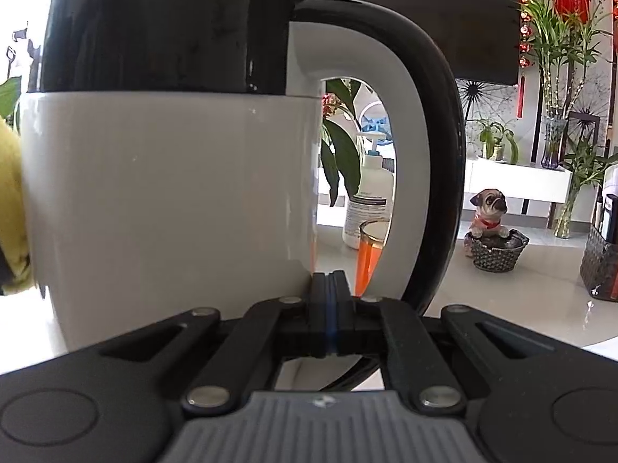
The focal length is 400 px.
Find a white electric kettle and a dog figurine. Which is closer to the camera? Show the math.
White electric kettle: at (169, 122), depth ~ 9.9 cm
Dog figurine: at (488, 203), depth ~ 60.5 cm
Compare the depths: 9.9 < 60.5
Closer: white electric kettle
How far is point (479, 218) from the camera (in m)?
0.62
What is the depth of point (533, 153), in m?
2.09
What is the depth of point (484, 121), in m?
2.10
